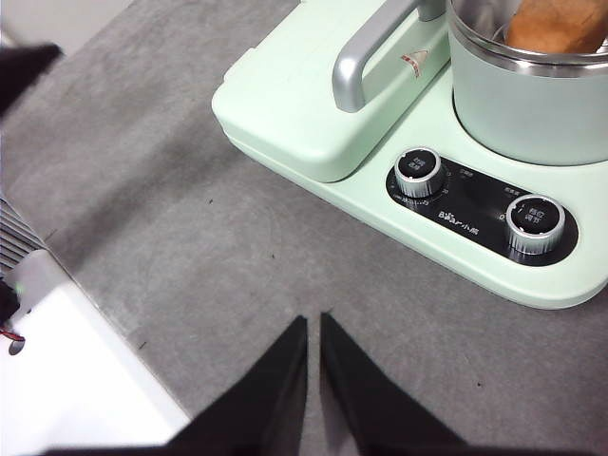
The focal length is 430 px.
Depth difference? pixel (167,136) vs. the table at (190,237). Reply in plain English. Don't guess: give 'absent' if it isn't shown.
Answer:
Something like 10.0cm.
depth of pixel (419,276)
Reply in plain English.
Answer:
Maybe 34.5cm.
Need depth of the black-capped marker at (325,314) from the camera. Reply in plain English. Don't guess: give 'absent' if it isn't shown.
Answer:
absent
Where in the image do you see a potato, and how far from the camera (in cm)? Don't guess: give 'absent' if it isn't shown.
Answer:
(557,25), 24.6cm
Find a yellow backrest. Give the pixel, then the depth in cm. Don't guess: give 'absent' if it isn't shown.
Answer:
absent
